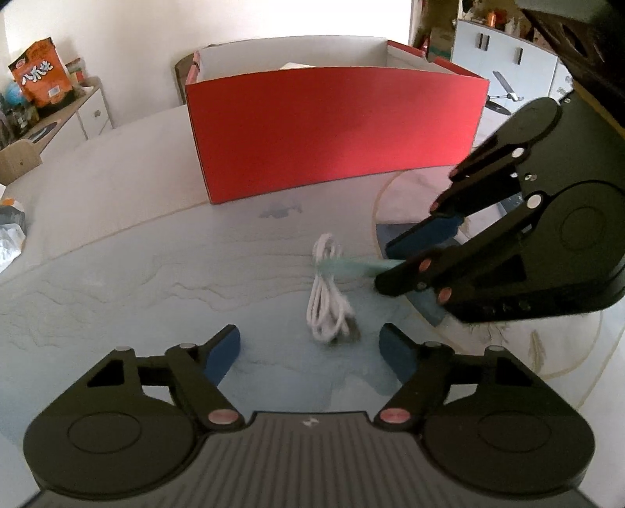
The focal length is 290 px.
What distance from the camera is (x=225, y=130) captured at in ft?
0.62

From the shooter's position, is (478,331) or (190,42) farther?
(190,42)

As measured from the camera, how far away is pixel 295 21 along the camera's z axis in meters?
0.83

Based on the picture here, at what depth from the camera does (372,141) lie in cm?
23.5

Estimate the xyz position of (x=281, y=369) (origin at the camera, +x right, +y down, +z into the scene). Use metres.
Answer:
(-0.015, 0.059, 0.150)

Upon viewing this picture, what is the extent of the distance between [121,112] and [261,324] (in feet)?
3.65

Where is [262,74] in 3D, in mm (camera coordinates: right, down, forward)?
(-31, -123, 165)

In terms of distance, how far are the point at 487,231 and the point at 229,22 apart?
1.12 m

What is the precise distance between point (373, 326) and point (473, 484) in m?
0.13

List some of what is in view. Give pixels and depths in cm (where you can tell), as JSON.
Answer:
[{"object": "crumpled wrapper", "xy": [9, 238]}, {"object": "coiled white USB cable", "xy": [326, 301]}, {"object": "orange snack bag", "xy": [38, 76]}, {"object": "red cardboard box", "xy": [335, 128], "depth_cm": 21.5}]

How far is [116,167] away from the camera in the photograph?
0.983 ft

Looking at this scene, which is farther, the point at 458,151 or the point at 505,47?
the point at 505,47

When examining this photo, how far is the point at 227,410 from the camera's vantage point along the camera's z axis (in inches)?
2.42

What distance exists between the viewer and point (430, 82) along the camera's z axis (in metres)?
0.20

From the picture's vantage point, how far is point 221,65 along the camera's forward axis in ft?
1.00

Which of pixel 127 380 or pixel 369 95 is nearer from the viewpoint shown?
pixel 127 380

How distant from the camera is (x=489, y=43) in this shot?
147.0cm

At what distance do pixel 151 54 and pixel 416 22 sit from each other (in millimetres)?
2638
